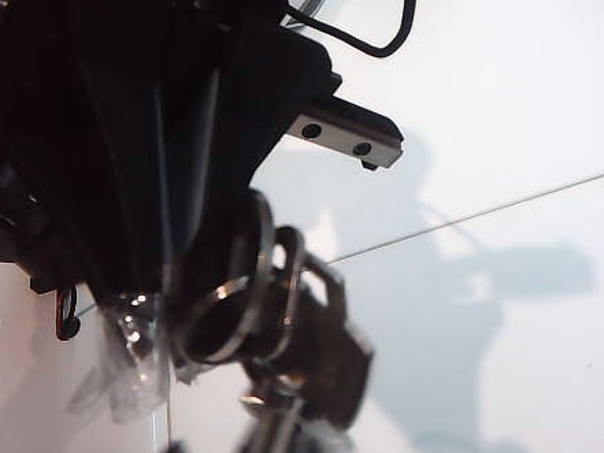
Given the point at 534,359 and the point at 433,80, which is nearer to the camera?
the point at 534,359

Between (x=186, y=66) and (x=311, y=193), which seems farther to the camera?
(x=311, y=193)

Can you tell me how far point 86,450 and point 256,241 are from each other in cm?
39.2

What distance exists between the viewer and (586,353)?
0.371m

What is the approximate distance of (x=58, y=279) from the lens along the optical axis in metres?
0.498

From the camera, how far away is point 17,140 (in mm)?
146

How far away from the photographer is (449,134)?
0.490 metres

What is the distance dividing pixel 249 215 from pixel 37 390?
429 mm

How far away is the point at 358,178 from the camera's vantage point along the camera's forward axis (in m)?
0.494

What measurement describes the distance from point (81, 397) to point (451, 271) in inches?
11.03

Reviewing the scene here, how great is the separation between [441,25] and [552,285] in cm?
27.5

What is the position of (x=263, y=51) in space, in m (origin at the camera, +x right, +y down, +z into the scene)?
(-0.010, -0.044, 0.154)

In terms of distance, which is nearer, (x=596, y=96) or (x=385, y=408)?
(x=385, y=408)

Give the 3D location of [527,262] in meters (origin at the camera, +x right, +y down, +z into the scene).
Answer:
(0.149, 0.023, 0.413)

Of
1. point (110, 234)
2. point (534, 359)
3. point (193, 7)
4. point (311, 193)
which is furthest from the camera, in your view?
point (311, 193)

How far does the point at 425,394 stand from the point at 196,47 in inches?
11.59

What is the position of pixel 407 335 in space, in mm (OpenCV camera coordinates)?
(69, 72, 409)

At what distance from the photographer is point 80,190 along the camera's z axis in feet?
0.442

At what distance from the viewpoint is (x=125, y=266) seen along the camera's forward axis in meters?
0.120

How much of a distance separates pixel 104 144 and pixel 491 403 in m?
0.313

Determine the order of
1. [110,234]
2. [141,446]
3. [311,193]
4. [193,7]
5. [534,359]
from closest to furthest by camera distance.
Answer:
[110,234]
[193,7]
[534,359]
[141,446]
[311,193]

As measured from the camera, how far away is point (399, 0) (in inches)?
23.51

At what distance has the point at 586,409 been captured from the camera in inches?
13.97
